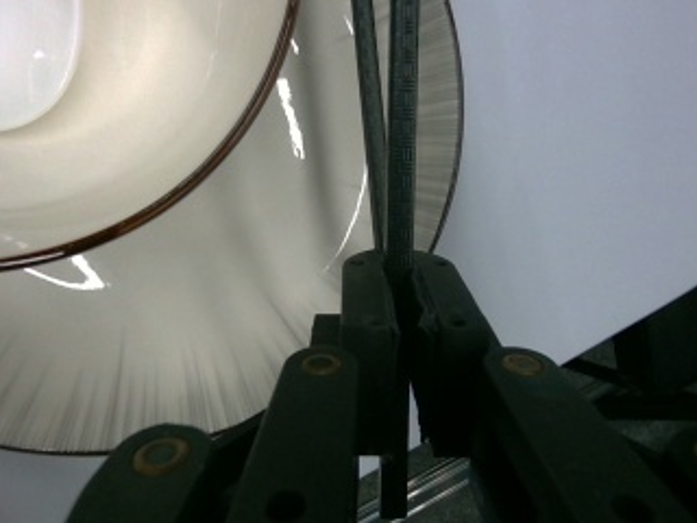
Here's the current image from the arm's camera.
closest to lens, the surface at (556, 288) or the surface at (275, 369) ... The surface at (275, 369)
greater camera distance (the surface at (639, 310), the saucer at (221, 327)) ... The surface at (639, 310)
estimated depth of the surface at (521, 247) ... 19.5 cm
the surface at (68, 375) depth value ... 13.4 cm
measured depth of the surface at (114, 81) ... 12.4 cm
